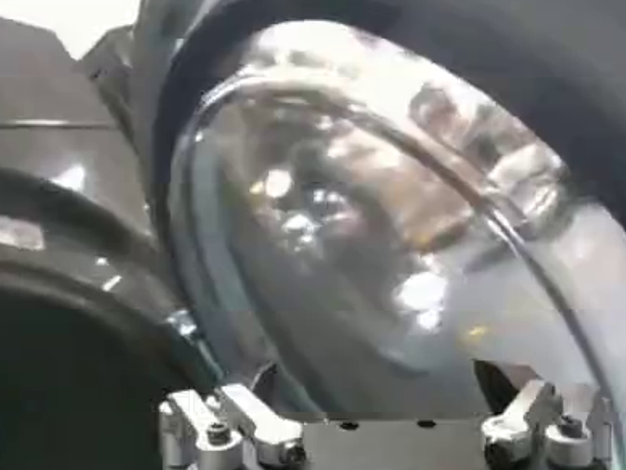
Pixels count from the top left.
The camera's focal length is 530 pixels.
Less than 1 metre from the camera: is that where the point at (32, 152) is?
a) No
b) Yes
b
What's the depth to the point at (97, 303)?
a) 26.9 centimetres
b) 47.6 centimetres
b
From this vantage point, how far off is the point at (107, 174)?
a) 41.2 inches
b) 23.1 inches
b
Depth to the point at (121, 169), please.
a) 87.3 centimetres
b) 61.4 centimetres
b
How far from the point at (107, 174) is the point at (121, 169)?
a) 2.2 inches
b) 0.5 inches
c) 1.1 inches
c
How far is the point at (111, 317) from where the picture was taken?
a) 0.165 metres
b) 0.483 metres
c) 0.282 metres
b
